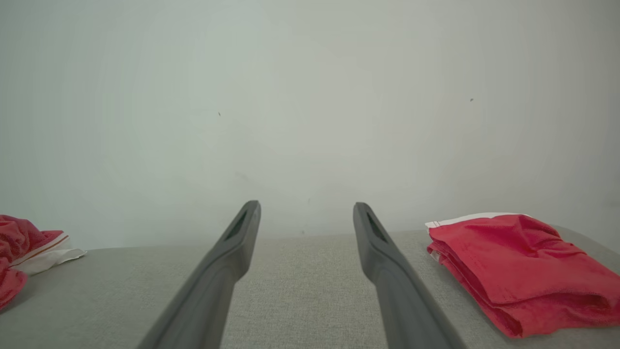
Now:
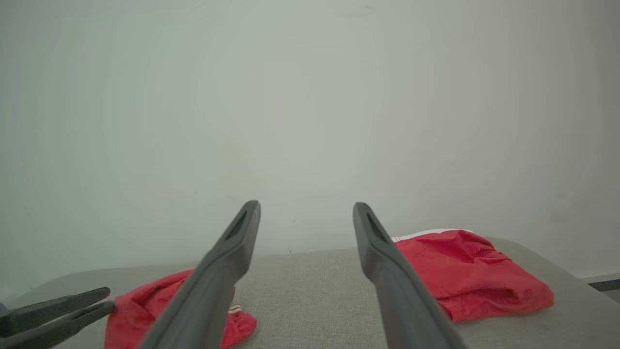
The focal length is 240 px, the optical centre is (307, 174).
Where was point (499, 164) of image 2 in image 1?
[550, 136]
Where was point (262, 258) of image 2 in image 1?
[272, 242]
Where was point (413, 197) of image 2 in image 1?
[445, 175]
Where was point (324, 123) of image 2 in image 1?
[344, 88]
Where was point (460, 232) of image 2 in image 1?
[520, 218]
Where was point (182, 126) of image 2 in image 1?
[183, 93]
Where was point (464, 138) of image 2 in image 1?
[511, 105]
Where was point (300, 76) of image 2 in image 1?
[315, 30]
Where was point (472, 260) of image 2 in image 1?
[534, 252]
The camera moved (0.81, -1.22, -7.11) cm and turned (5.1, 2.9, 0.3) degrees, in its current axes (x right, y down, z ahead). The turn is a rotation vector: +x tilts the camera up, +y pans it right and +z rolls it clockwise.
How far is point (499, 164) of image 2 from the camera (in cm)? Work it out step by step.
Same point in image 1: (550, 136)
Lens distortion: too large to triangulate
Depth ≈ 57.4 cm
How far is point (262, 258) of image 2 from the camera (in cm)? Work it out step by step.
Same point in image 1: (272, 242)
Lens distortion: small
With the camera's turn undone = (272, 242) rotated by (-5.1, -2.9, -0.3) degrees = (259, 267)
Parallax in y = 267 − 258 = 9 px, too small to triangulate
Depth ≈ 47.6 cm
